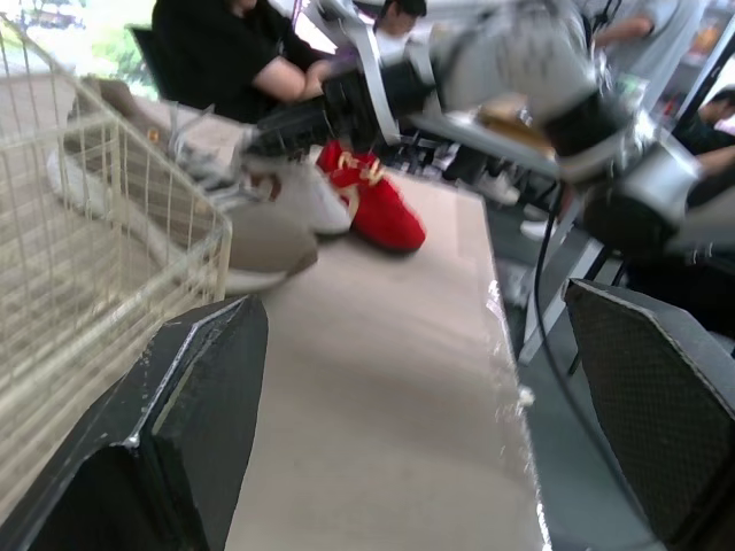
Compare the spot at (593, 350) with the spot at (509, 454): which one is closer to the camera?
spot at (593, 350)
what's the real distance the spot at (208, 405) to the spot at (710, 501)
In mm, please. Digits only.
70
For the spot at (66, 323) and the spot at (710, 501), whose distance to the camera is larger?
spot at (66, 323)
